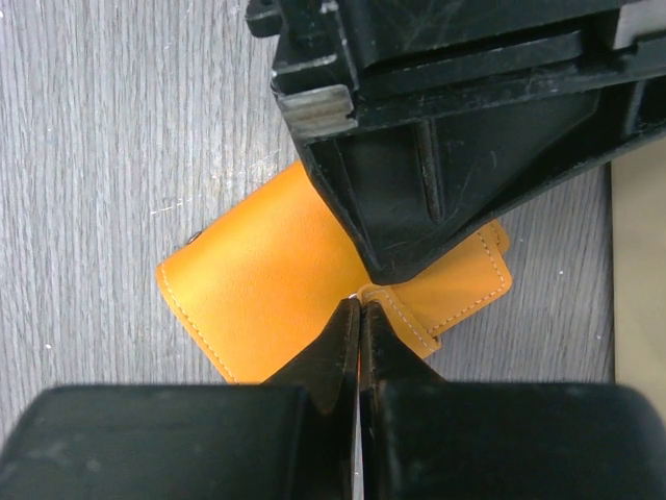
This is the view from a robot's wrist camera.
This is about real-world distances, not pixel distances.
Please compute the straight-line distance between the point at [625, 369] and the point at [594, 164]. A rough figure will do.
110 mm
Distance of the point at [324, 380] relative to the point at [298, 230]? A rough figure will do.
69 mm
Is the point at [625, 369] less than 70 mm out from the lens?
no
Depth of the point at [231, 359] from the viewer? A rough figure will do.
147 mm
